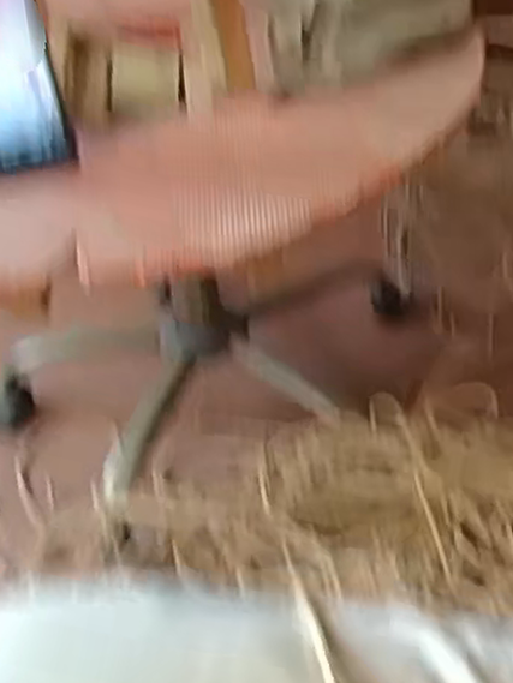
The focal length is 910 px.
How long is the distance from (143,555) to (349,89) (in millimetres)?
437

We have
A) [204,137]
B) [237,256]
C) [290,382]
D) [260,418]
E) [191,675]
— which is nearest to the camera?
[191,675]

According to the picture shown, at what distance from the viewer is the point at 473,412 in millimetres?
861

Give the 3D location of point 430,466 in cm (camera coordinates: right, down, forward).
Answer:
(15.8, 11.3, 81.1)

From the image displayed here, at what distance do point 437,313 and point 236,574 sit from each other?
429mm

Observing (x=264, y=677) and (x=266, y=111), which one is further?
(x=266, y=111)

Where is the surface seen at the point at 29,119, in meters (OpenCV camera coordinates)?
(-0.155, -0.151, 0.665)

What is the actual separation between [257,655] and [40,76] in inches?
18.94

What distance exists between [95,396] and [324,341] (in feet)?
0.903

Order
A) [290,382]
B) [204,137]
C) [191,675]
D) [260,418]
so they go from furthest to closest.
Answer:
[260,418] → [290,382] → [204,137] → [191,675]

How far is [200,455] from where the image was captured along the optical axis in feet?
3.200

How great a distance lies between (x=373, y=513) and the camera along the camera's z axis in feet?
2.777

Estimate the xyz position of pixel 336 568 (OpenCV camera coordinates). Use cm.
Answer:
(6.7, 18.9, 74.5)

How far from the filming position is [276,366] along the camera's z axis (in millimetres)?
905

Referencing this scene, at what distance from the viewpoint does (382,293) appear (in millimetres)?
1150

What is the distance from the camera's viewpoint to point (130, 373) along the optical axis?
3.428ft

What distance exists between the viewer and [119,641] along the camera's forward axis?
0.292m

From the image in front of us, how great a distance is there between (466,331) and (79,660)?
0.841m

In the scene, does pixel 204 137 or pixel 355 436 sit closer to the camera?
pixel 204 137

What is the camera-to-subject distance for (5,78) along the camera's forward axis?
0.655 meters

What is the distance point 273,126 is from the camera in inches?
27.49

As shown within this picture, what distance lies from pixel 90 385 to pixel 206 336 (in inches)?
7.30

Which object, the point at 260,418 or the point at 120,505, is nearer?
the point at 120,505
